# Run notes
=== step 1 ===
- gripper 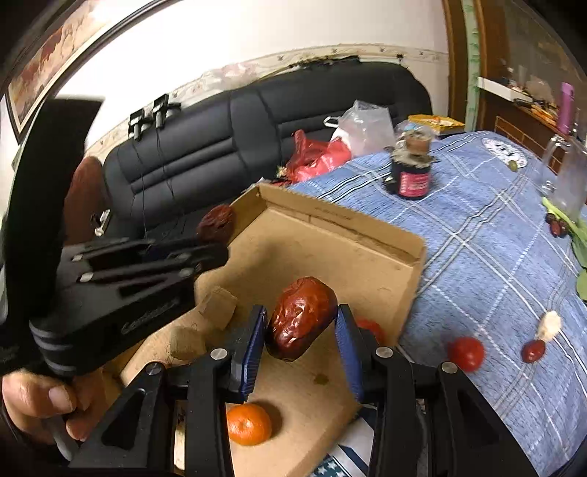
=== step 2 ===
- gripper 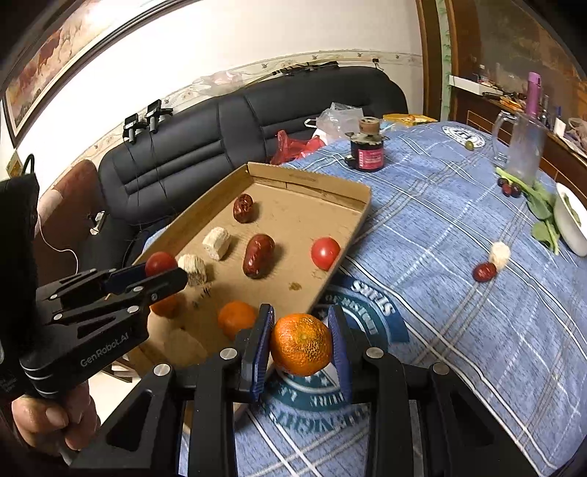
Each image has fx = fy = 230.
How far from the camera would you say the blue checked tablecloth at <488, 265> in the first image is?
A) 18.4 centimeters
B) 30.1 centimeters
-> A) 18.4 centimeters
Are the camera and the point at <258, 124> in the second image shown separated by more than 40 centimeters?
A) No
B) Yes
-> B) Yes
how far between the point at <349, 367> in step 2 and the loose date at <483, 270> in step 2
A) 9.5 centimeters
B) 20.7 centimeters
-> B) 20.7 centimeters
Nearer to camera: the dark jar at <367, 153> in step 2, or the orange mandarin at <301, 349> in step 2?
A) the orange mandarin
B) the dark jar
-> A) the orange mandarin
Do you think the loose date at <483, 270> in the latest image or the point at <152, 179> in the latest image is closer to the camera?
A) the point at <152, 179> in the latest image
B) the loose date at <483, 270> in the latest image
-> B) the loose date at <483, 270> in the latest image
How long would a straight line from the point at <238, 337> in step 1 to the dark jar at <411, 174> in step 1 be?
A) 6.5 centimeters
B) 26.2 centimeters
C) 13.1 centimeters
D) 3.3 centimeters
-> B) 26.2 centimeters
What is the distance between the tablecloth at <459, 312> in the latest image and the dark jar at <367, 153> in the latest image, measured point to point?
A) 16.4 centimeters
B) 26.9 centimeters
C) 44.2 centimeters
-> B) 26.9 centimeters
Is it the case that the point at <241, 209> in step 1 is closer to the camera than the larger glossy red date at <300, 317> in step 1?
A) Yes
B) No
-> B) No
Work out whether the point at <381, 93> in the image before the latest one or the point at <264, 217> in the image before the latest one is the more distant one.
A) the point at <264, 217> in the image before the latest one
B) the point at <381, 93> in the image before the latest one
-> B) the point at <381, 93> in the image before the latest one
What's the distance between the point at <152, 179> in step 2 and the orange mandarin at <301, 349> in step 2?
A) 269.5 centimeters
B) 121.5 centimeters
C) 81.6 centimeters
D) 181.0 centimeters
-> B) 121.5 centimeters
